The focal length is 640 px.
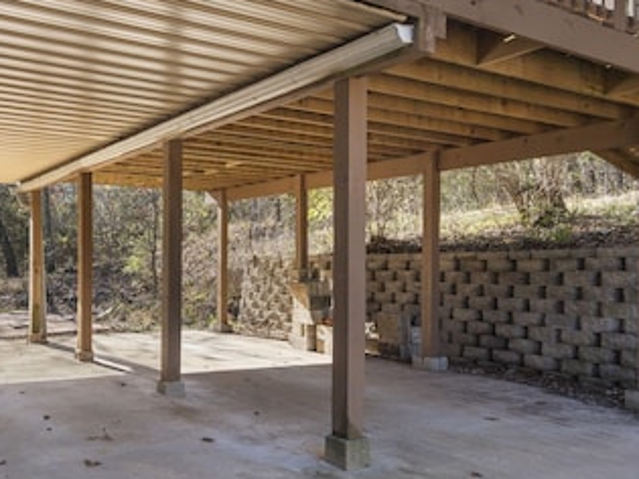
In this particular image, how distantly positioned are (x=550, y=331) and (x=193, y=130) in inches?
172

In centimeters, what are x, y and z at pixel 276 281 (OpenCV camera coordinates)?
(-80, 75, 1135)

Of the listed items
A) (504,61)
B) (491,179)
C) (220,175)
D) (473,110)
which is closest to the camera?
(504,61)

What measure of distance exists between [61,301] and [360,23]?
12683 millimetres

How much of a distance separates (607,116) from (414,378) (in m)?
3.18

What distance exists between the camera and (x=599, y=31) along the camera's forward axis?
180 inches

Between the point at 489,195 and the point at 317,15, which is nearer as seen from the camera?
the point at 317,15

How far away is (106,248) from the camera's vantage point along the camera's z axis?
17030mm

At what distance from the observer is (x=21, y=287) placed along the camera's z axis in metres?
15.2

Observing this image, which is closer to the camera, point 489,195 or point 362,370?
point 362,370

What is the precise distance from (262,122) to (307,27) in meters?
2.73

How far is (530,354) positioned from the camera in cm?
742

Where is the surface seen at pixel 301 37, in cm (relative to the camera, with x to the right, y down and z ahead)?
(-13, -119, 382)

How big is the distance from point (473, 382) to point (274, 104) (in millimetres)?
3940

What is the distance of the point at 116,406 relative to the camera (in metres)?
5.37

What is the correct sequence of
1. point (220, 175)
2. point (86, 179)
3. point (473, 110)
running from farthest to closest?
point (220, 175) → point (86, 179) → point (473, 110)

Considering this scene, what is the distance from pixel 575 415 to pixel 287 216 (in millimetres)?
11244

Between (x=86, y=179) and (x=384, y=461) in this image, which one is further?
(x=86, y=179)

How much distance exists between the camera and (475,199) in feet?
42.5

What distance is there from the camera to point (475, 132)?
721 cm

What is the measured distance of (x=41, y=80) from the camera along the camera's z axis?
4.33 meters

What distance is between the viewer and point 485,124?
6.70m

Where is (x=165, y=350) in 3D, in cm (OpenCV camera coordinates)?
(-149, 106, 595)
